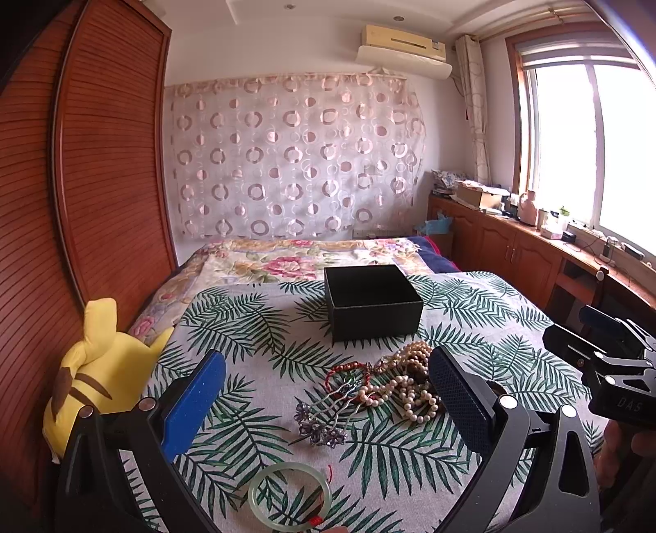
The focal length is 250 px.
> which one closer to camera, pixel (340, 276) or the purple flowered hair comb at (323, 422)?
purple flowered hair comb at (323, 422)
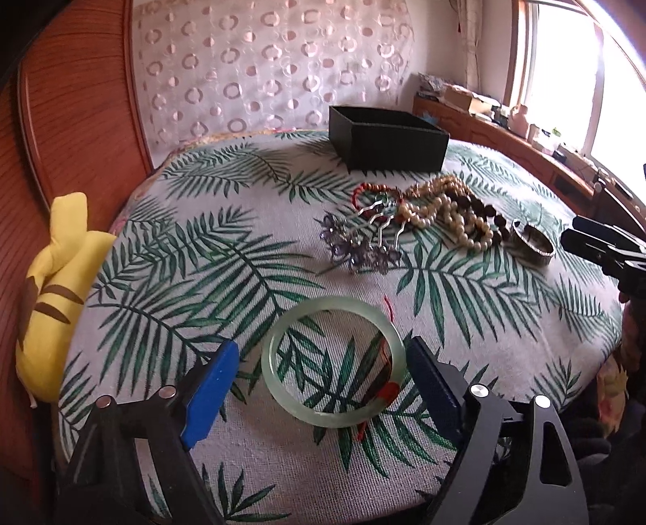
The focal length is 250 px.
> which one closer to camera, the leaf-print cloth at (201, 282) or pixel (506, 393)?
pixel (506, 393)
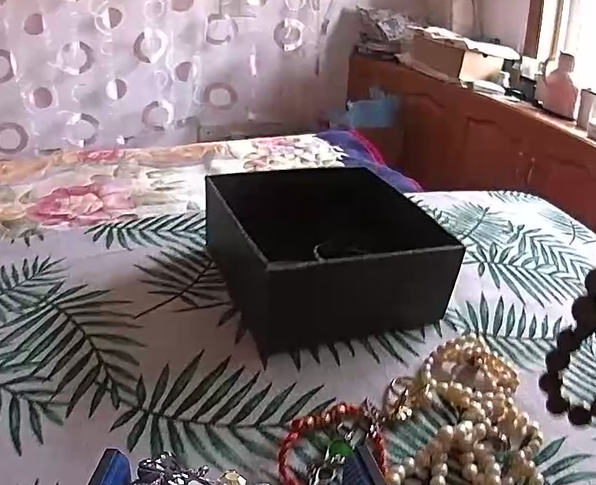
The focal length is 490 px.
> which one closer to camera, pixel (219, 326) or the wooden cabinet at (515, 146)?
pixel (219, 326)
